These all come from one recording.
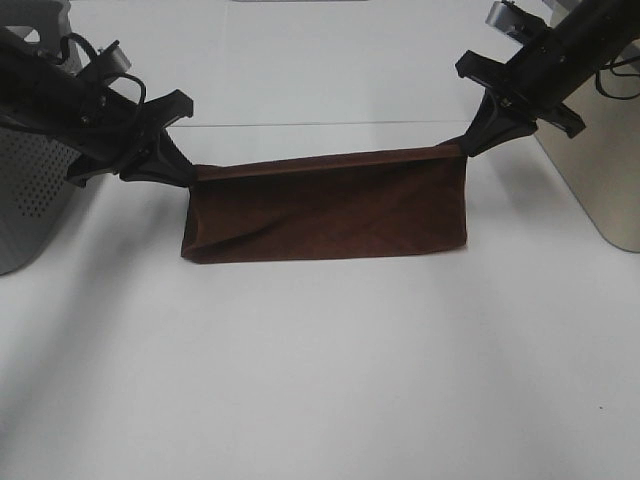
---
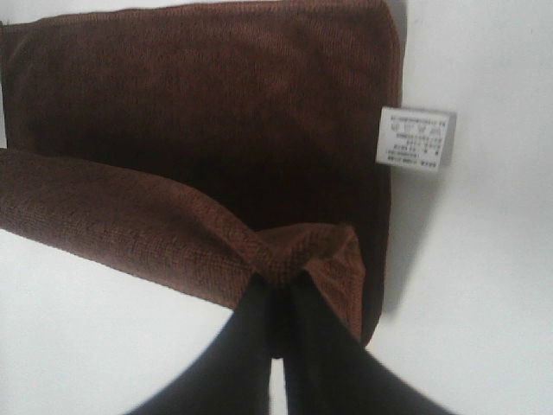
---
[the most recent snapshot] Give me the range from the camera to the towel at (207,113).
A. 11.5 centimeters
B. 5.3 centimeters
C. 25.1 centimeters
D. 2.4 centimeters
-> C.
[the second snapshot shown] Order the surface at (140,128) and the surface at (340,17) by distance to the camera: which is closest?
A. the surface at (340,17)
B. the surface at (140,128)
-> A.
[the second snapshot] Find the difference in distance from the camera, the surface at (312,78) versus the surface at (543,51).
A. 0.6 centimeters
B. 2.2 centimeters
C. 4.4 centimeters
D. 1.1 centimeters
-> C.
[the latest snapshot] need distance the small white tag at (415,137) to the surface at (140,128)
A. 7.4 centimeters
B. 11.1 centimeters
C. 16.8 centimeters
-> C.
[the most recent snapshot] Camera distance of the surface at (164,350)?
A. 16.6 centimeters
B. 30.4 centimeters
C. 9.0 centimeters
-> B.
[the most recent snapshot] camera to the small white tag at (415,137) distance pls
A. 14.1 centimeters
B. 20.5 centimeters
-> B.
